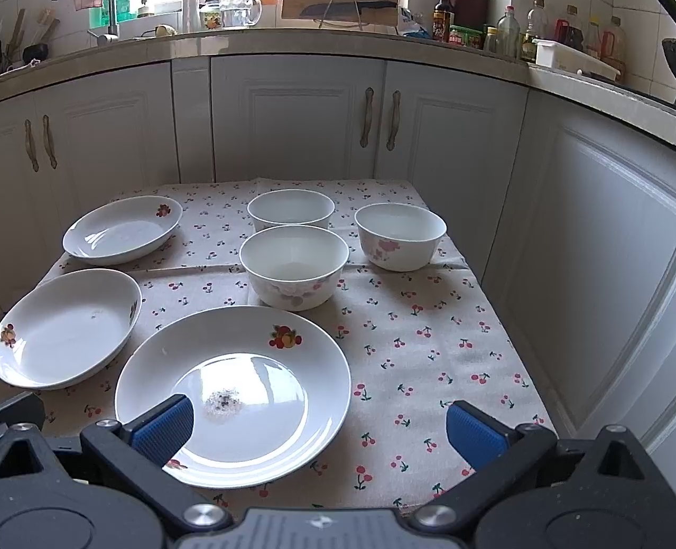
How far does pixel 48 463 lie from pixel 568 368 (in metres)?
0.906

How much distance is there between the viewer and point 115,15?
0.884 meters

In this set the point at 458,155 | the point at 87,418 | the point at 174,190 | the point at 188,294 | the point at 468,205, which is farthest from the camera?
the point at 468,205

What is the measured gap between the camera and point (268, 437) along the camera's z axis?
0.272m

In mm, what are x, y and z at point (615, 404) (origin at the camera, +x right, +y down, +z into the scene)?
(531, 230, 582)

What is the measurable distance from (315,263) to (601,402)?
25.00 inches

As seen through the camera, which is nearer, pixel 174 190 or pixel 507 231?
pixel 174 190

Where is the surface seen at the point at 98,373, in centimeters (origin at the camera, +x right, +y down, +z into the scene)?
(-22.2, 8.8, 30.8)

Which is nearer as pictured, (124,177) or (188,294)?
(188,294)

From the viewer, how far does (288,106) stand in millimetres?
815

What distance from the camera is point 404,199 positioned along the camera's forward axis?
659 mm

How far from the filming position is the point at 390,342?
1.205 feet

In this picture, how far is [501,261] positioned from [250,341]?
894mm

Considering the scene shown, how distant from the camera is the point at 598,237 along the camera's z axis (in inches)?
25.89

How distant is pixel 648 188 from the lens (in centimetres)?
51.2

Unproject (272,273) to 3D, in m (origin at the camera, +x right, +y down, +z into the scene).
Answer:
(-0.072, -0.001, 0.432)

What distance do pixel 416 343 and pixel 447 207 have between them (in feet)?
2.333

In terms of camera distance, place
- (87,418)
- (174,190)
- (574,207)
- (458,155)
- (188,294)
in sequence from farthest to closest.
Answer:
(458,155), (574,207), (174,190), (188,294), (87,418)

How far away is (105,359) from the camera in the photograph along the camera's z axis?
11.24 inches

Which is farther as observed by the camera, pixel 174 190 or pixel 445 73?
pixel 445 73

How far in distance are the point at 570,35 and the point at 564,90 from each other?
19.61 inches

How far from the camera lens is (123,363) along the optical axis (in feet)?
1.058

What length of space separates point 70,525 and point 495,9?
1410 millimetres
